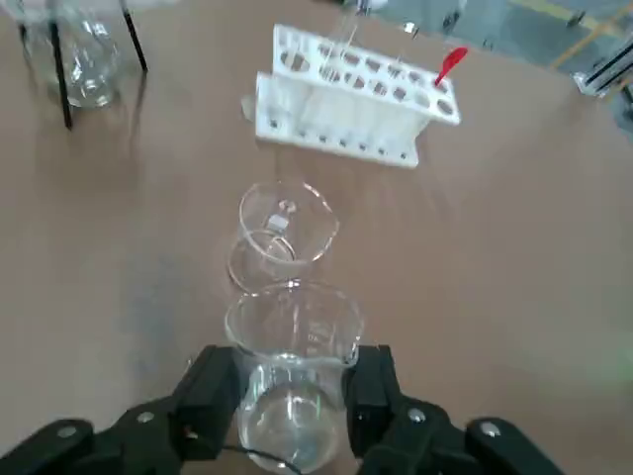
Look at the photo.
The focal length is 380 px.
Checking: how far is the point at (516, 350) from my camera right now? Use cm. A rough figure will do.
about 45 cm
I want to know how far the point at (191, 188) is from the camera. Use cm. A rough figure will do.
about 39 cm
Could you check which is nearer to the camera, the point at (189, 63) or the point at (218, 220)?
the point at (218, 220)
What is the distance between the camera and the point at (491, 115)? Use cm. A rough figure will do.
about 64 cm
How far from the camera would you say the point at (388, 193) is? Use cm. A rough figure will do.
about 48 cm
How far is it from the point at (218, 220) over to the point at (380, 46)? Use cm. A rough figure will do.
about 43 cm
How far is the point at (380, 46) from where the picture was taken? Use cm. A rough figure will do.
about 62 cm
What's the distance between the point at (191, 188) and the point at (516, 350)? Use cm. A rough figure will do.
about 41 cm
